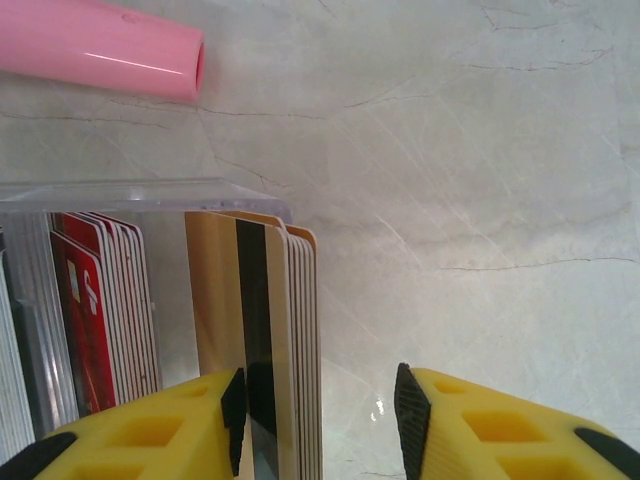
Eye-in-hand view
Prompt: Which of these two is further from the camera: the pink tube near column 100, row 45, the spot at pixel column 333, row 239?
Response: The spot at pixel column 333, row 239.

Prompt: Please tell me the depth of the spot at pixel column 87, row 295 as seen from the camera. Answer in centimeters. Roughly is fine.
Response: 9 cm.

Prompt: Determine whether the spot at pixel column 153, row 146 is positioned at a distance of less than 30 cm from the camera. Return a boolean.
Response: True

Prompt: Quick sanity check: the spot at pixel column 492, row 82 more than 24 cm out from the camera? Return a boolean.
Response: False

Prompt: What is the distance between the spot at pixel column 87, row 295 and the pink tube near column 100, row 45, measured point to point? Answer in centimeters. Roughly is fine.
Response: 7 cm.

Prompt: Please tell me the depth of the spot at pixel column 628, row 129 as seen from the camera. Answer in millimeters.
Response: 150 mm.

